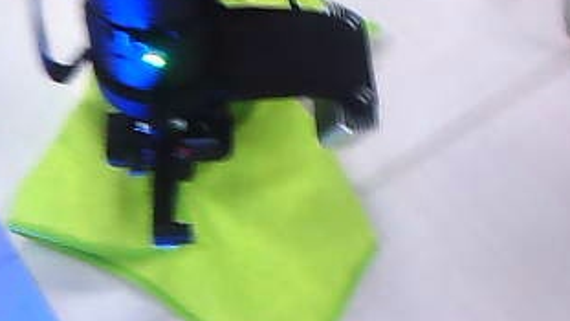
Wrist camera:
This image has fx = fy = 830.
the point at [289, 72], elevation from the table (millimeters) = 132
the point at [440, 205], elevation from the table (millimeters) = 0
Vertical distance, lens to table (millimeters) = 428
